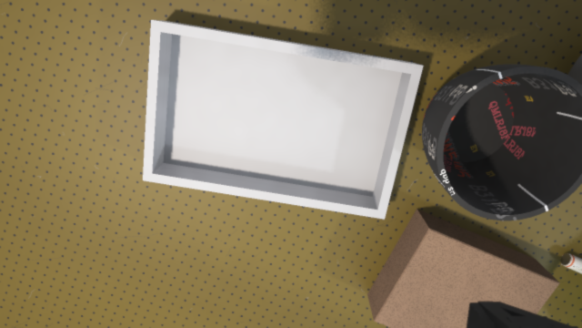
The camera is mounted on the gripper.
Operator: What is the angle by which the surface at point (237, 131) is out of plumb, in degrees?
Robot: approximately 90°
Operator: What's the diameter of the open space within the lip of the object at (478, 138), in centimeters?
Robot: approximately 8 cm
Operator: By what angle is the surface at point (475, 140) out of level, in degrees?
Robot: approximately 0°
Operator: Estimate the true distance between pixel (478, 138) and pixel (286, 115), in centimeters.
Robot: approximately 14 cm
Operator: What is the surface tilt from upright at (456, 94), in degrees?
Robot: approximately 1°
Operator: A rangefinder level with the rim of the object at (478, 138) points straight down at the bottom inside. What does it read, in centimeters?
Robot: approximately 7 cm
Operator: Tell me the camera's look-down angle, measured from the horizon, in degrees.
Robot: approximately 72°
